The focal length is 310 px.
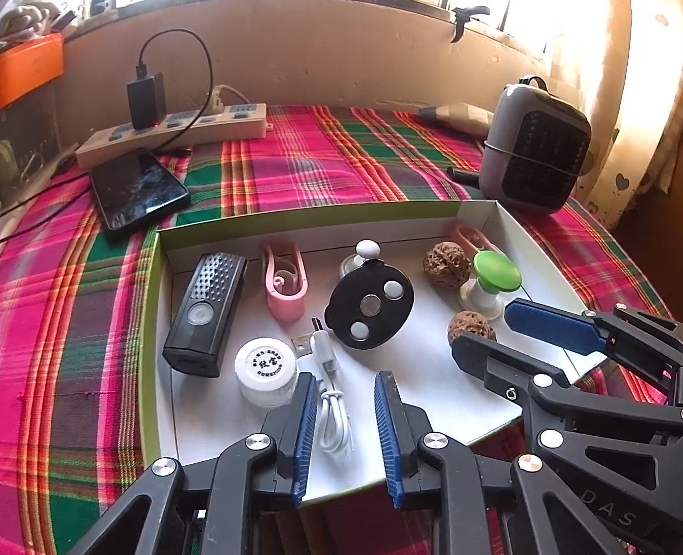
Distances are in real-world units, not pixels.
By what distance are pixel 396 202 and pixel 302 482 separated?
0.17 m

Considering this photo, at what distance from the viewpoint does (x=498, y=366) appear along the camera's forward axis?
4.30 inches

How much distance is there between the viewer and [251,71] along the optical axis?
40.9cm

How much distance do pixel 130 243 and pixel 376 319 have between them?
0.19m

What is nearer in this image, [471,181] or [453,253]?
[453,253]

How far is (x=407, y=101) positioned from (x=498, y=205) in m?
0.40

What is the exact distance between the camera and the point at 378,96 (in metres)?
0.49

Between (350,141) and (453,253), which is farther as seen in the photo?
(350,141)

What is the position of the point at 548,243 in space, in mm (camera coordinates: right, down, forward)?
(208, -38, 263)

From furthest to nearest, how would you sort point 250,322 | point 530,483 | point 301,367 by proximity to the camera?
point 250,322, point 301,367, point 530,483

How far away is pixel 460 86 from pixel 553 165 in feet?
1.18

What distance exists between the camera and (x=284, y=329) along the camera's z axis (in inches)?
6.33

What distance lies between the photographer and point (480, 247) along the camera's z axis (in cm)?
21.4

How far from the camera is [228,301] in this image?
143mm

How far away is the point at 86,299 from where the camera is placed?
0.511 feet

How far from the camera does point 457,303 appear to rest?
0.19 m

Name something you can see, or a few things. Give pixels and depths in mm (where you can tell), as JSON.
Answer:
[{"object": "phone", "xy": [140, 191], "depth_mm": 227}, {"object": "white jar", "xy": [266, 371], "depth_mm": 124}, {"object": "black round gadget", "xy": [370, 307], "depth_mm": 151}, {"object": "coiled white USB cable", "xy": [332, 404]}, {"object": "white shallow box", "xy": [537, 252], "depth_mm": 190}, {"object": "black remote", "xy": [208, 307], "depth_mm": 138}]

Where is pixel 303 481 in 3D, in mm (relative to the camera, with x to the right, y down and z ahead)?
(-10, 54, 70)
